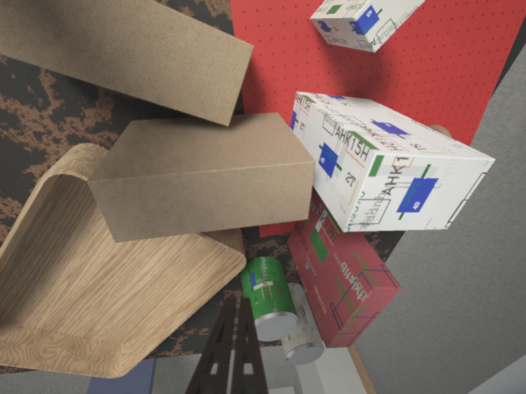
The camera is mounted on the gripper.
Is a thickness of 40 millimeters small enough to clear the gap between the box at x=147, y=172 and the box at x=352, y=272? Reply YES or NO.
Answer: YES
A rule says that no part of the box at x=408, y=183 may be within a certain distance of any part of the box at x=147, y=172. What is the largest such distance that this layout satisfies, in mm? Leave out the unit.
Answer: 13
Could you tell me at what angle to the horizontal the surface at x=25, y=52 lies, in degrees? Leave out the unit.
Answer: 0
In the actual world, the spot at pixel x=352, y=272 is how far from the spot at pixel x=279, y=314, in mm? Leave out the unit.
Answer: 139
